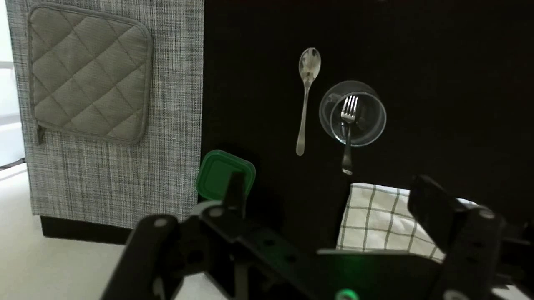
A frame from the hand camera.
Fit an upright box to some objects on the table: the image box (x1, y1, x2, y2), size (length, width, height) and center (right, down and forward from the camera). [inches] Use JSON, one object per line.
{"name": "clear glass cup", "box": [319, 81, 386, 147], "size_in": [3.7, 3.6, 1.9], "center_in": [5.1, -2.2, 18.5]}

